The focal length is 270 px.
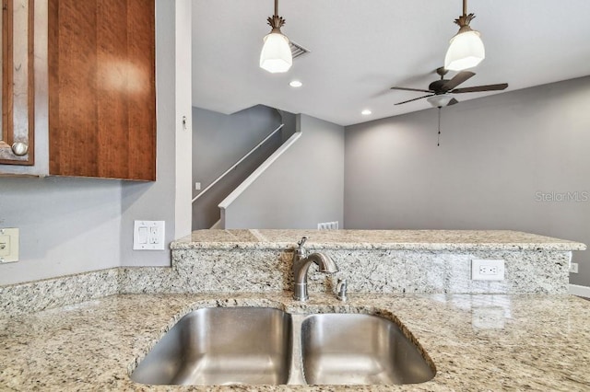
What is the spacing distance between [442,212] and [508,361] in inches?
166

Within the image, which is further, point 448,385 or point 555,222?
point 555,222

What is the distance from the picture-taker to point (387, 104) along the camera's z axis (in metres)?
4.27

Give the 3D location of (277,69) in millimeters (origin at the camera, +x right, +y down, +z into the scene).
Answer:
(-83, -583, 1249)

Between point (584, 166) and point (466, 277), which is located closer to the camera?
point (466, 277)

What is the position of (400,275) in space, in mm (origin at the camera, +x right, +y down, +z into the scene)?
(413, 312, 1062)

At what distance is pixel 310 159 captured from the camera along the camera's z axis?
4.89m

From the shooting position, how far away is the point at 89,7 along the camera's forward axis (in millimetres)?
767

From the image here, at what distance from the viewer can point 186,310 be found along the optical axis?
3.07 ft

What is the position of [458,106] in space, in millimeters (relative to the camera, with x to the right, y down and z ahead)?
(2546, -1399, 4227)

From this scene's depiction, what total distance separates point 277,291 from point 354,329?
31 cm

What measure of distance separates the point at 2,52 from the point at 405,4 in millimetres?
2214

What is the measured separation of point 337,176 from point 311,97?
77.0 inches

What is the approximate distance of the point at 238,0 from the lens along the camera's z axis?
6.30ft

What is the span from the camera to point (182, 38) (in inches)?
44.9

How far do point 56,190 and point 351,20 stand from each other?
2.22 m

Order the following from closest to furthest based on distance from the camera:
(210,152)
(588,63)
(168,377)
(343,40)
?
1. (168,377)
2. (343,40)
3. (588,63)
4. (210,152)

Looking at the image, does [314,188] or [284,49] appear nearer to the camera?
[284,49]

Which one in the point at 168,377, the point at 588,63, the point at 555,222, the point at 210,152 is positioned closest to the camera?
the point at 168,377

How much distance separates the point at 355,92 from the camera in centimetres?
374

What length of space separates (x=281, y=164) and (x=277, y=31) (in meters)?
3.27

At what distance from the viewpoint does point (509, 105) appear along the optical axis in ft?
12.4

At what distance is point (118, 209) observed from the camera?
107cm
